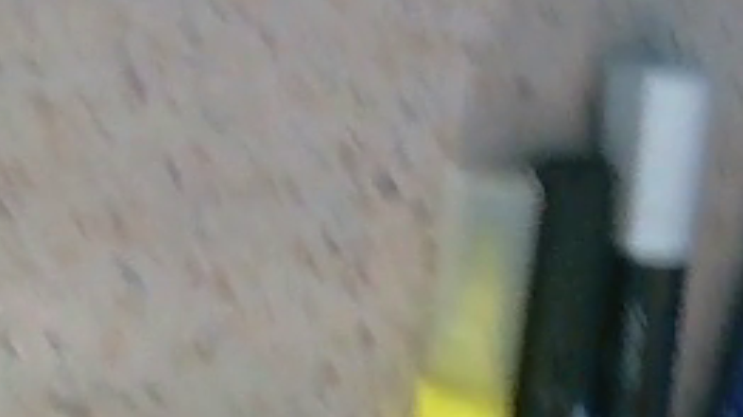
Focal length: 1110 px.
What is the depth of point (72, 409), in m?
0.165
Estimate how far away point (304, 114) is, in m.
0.168
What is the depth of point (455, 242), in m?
0.178
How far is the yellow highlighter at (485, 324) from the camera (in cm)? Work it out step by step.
Actual size ≈ 1.5 cm
Opposite edges: (433, 318), (523, 330)
Size in the image = √((523 - 433)² + (330 - 318)²) = 91 px
Distance = focal length × actual size / size in the image = 1110 × 1.5 / 91 = 18.3 cm
